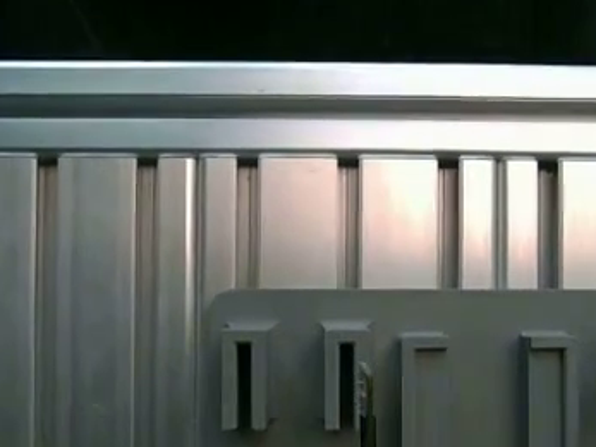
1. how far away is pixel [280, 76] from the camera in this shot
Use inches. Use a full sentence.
In camera coordinates, pixel [280, 76] has a depth of 10.9 in.
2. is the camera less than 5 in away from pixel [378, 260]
No.
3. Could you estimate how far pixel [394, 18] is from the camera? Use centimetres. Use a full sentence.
The depth of pixel [394, 18] is 114.3 cm.
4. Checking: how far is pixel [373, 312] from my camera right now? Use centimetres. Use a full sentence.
The estimated depth of pixel [373, 312] from the camera is 25.8 cm.
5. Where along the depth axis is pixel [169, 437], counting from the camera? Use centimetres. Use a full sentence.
Along the camera's viewing axis, pixel [169, 437] is 26.0 cm out.
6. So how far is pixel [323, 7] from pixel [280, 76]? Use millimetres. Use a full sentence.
The real-world distance between pixel [323, 7] and pixel [280, 76] is approximately 918 mm.
